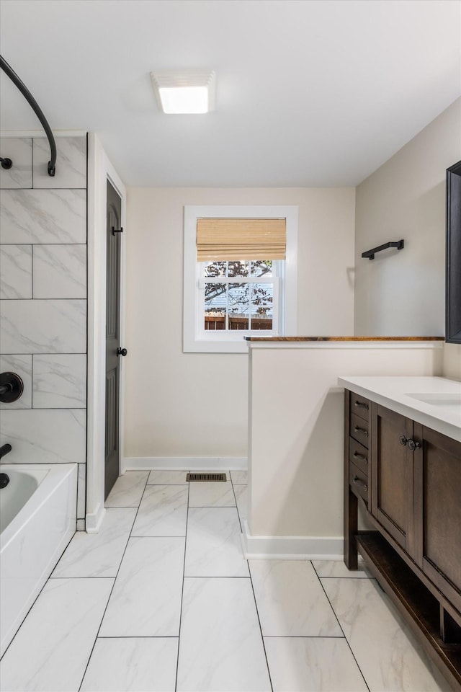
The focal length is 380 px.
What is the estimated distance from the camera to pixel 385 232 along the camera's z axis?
2555 mm

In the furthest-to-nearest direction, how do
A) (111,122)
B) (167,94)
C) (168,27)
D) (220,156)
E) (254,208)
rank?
(254,208) > (220,156) > (111,122) > (167,94) > (168,27)

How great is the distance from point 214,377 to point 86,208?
5.14 ft

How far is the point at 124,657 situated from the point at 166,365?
2.00m

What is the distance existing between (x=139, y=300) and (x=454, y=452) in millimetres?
2519

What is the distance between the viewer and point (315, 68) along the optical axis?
163 centimetres

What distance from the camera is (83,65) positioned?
5.32 ft

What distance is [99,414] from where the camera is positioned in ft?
7.52

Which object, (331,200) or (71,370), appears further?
(331,200)

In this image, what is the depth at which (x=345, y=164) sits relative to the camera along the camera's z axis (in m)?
2.59

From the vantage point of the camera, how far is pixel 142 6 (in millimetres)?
1312

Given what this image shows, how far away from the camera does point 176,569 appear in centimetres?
181

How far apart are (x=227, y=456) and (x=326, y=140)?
2.38m

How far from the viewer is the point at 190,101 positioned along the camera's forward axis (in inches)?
70.7

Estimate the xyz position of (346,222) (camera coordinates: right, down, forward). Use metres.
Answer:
(0.94, -1.00, 3.06)

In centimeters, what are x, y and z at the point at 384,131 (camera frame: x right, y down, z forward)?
(87, -122, 214)

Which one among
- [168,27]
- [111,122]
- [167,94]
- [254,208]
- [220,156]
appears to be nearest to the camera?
[168,27]

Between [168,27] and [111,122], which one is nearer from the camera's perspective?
[168,27]

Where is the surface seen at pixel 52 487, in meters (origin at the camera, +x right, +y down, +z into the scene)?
(-0.90, 0.72, 1.91)

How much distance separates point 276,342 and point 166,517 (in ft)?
4.25

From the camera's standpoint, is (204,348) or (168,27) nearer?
(168,27)

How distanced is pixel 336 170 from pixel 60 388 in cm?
235

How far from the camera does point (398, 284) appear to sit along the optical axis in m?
2.38
